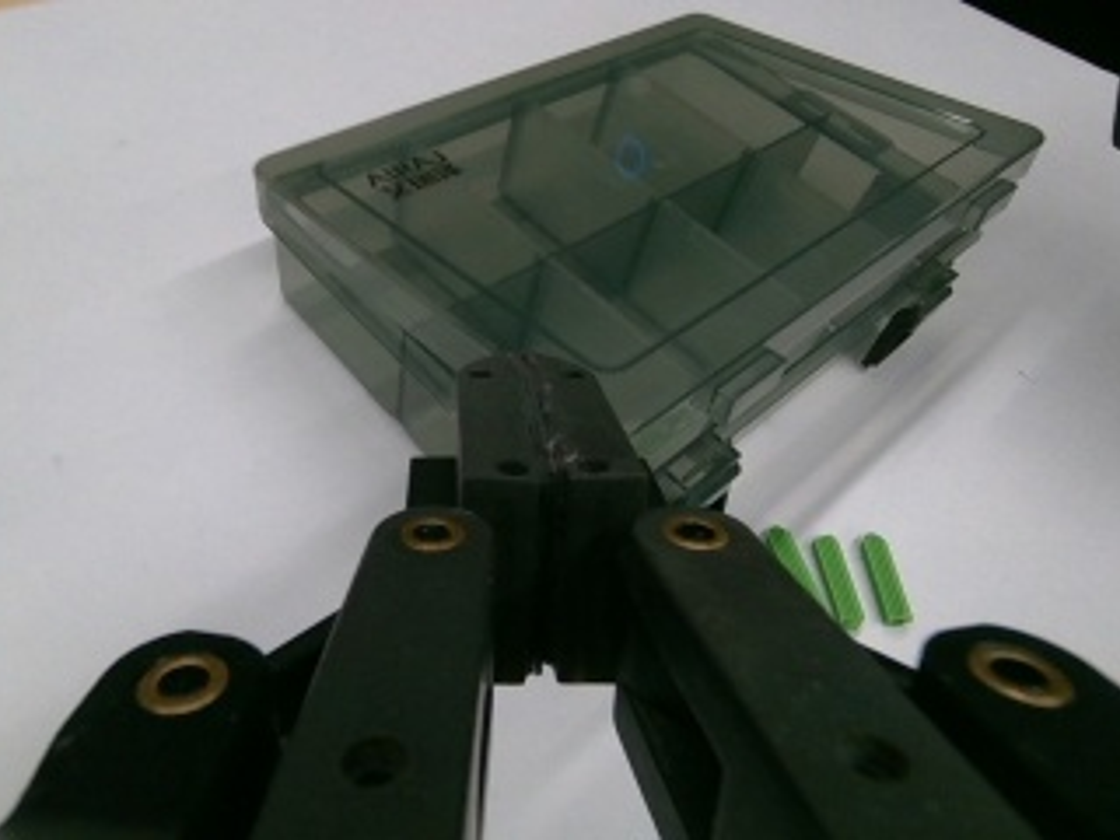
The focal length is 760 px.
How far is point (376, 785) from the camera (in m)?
0.05
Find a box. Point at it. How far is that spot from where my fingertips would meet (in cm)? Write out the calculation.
Where the fingertips would meet: pixel (533, 470), depth ≈ 11.4 cm
Box: pixel (638, 229), depth ≈ 23.1 cm
Ahead = object depth − fingertip depth = 23.1 − 11.4 = 11.7 cm
Right of the fingertips ≈ 4.2 cm
Down from the fingertips ≈ -6.6 cm
Straight-line distance = √(ahead² + right² + down²) = √(11.7² + 4.2² + (-6.6)²) = 14.1 cm
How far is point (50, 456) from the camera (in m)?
0.20
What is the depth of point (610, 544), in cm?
8.4
